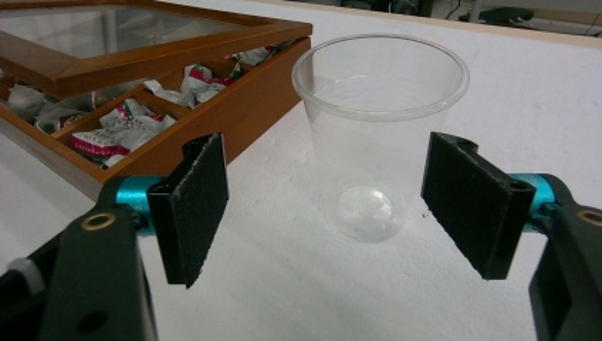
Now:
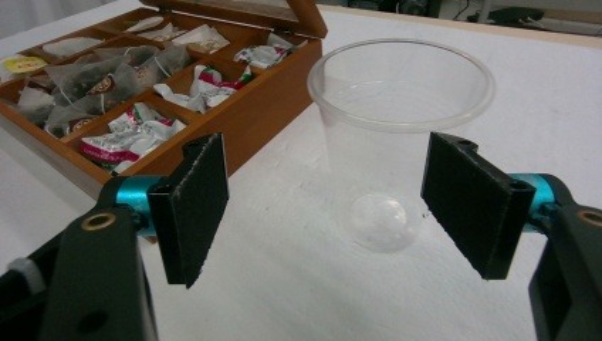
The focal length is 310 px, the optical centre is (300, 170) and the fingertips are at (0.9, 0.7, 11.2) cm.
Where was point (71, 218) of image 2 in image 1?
[63, 213]
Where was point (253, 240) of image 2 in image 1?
[242, 232]
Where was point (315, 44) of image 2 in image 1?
[304, 41]
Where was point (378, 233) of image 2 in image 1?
[364, 224]
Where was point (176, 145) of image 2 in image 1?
[167, 140]
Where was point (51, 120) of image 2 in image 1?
[42, 116]
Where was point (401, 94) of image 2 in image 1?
[384, 87]
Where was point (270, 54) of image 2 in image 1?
[259, 51]
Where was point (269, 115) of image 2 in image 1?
[258, 111]
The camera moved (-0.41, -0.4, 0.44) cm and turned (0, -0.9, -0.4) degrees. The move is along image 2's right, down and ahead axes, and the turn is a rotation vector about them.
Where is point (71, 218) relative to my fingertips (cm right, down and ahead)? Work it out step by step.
Match in image 1: (63, 213)
Lens distortion: small
Without the rotation = (63, 213) rotated by (0, 0.9, 0.4) degrees = (70, 211)
Disparity in y = 211 - 218 = -7 px, too small to triangulate
Depth by eye ≈ 20.7 cm
Right of the camera ≈ -15.5 cm
Down from the camera ≈ 3.2 cm
From the fingertips = (right, down, depth) - fingertips = (-15.5, 3.2, 20.7) - (0.9, 0.7, 11.2) = (-16.4, 2.5, 9.5) cm
Between the fingers? no
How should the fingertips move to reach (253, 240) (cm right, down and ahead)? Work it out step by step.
Match in image 1: (242, 232)
Lens distortion: small
Without the rotation = (242, 232) rotated by (0, 0.9, 0.4) degrees = (247, 231)
Disparity in y = 231 - 240 = -9 px, too small to triangulate
Depth by eye ≈ 18.2 cm
Right of the camera = (x - centre x) · depth / focal length = (253 - 300) · 18.2 / 310 = -2.8 cm
Down from the camera = (y - centre y) · depth / focal length = (240 - 170) · 18.2 / 310 = 4.1 cm
From the fingertips = (right, down, depth) - fingertips = (-2.8, 4.1, 18.2) - (0.9, 0.7, 11.2) = (-3.7, 3.4, 7.0) cm
Between the fingers? no
